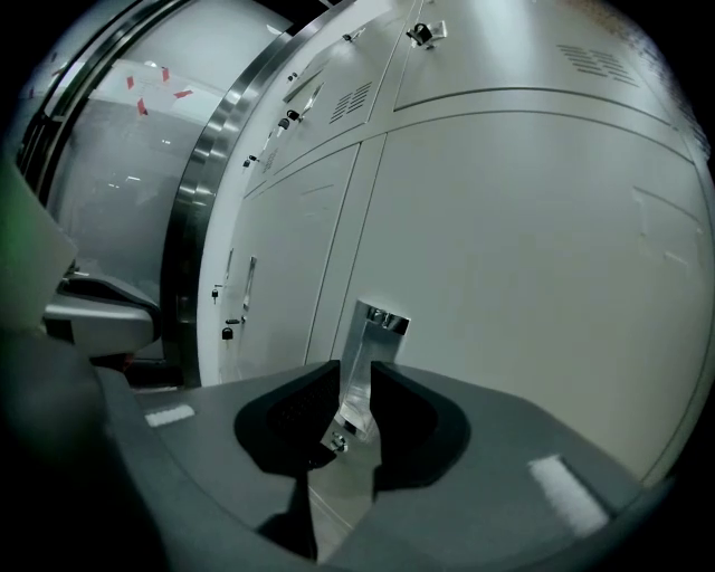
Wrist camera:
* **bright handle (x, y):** (374, 334)
